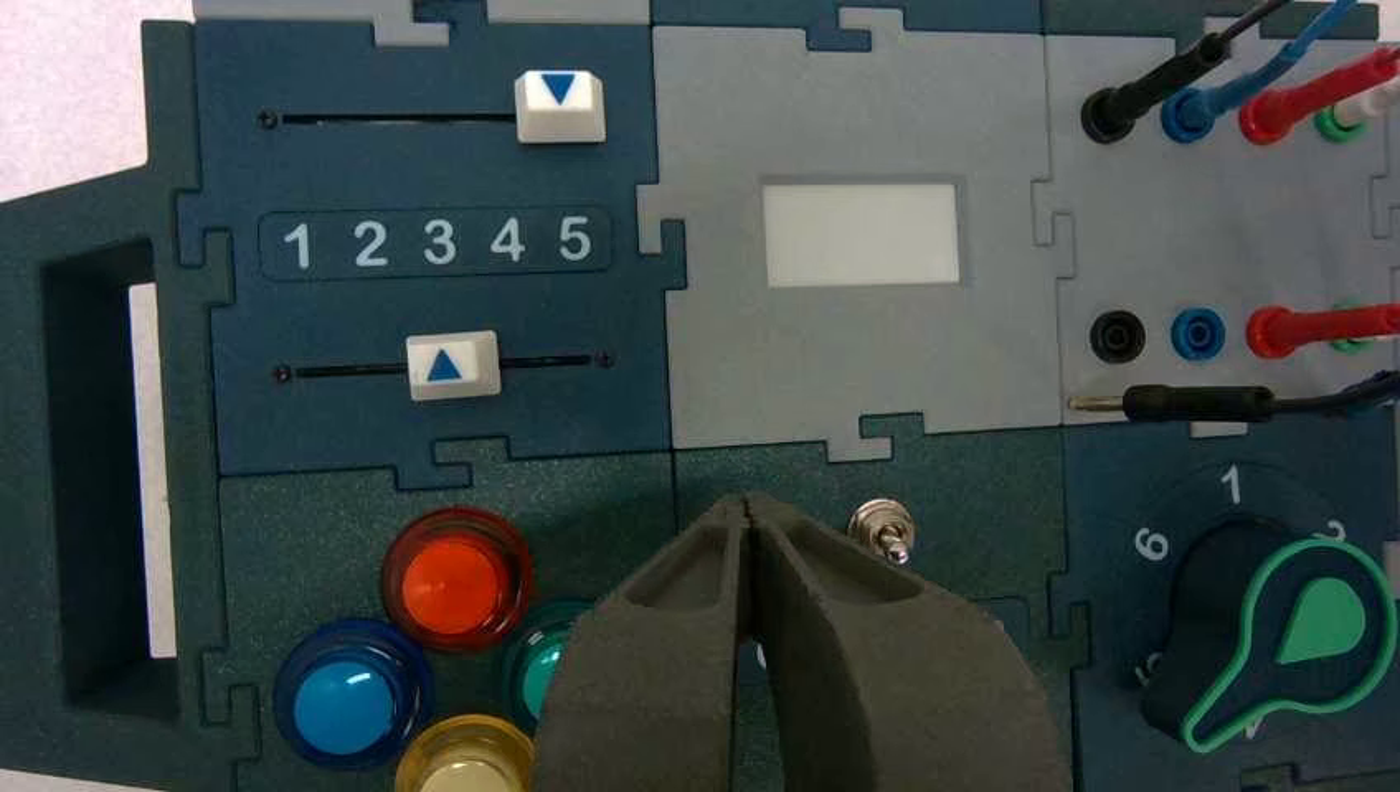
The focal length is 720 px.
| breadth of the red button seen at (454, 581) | 0.03m |
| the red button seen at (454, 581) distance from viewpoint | 0.15m |
